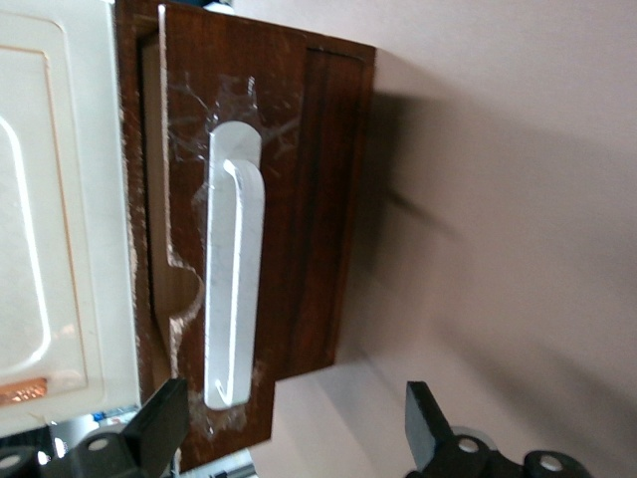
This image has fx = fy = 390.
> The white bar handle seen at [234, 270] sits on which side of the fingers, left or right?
left
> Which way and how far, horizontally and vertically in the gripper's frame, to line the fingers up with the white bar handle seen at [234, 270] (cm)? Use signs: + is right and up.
[-3.9, 2.6]
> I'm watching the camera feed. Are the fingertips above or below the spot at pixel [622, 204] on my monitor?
below
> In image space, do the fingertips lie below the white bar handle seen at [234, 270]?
yes
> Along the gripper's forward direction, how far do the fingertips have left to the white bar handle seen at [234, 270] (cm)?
7.1
